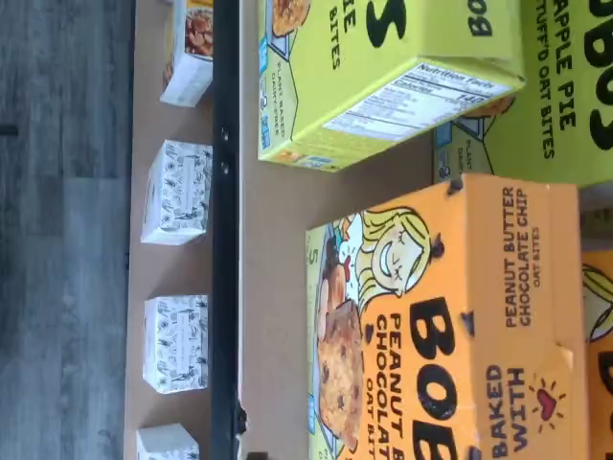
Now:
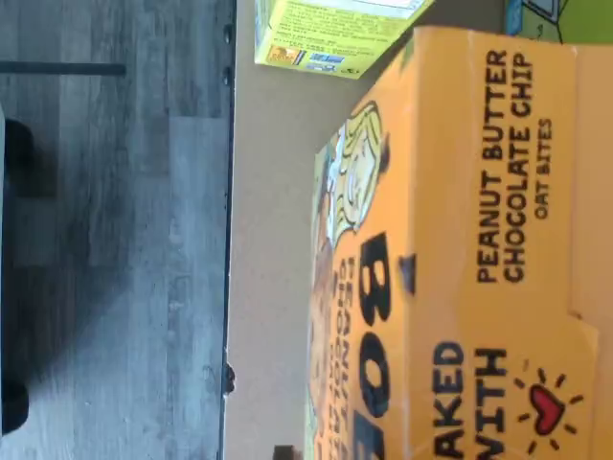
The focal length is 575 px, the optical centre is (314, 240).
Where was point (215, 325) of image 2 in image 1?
[113, 387]
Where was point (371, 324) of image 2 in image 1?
[431, 358]
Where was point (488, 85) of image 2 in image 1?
[504, 208]
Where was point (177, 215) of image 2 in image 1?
[72, 275]
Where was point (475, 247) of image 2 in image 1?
[504, 305]
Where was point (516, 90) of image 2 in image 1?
[519, 210]
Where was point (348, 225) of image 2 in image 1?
[385, 291]
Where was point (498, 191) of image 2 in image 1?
[514, 270]
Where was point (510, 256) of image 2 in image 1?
[522, 310]
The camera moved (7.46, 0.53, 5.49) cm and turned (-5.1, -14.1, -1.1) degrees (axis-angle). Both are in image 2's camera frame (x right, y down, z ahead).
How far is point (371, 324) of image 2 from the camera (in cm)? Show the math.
Same point in image 1: (431, 358)
Lens distortion: small
With the camera's turn undone = (431, 358) rotated by (5.1, 14.1, 1.1) degrees = (584, 317)
Parallax in x = 584 - 371 = 213 px
Pixels from centre = 584 - 314 = 270 px
Depth = (focal length · move right - pixels from centre · move ahead) / parallax = (575 · 7.46 - 270 · 5.49) / 213 = (4289.5 - 1482.3) / 213 = 2807.2 / 213 = 13.2 cm
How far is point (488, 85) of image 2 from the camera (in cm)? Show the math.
Same point in image 1: (504, 208)
Lens distortion: small
With the camera's turn undone = (504, 208) rotated by (5.1, 14.1, 1.1) degrees = (683, 154)
Parallax in x = 683 - 488 = 195 px
Pixels from centre = 683 - 314 = 369 px
Depth = (focal length · move right - pixels from centre · move ahead) / parallax = (575 · 7.46 - 369 · 5.49) / 195 = (4289.5 - 2025.81) / 195 = 2263.69 / 195 = 11.6 cm
